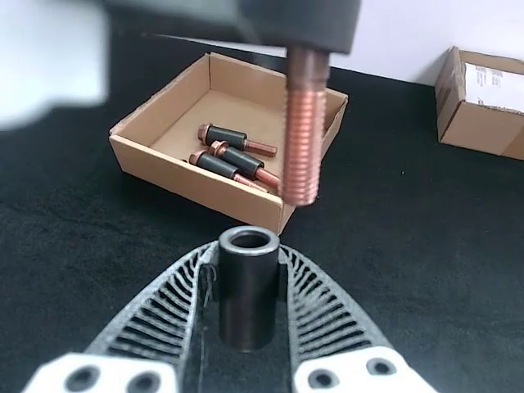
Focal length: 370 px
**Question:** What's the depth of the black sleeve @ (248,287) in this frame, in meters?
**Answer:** 0.116

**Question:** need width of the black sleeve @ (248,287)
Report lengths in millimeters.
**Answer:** 19

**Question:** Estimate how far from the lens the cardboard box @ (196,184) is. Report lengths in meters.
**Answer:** 0.291

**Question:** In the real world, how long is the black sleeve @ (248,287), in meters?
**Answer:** 0.041

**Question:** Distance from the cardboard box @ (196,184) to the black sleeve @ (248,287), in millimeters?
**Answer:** 183

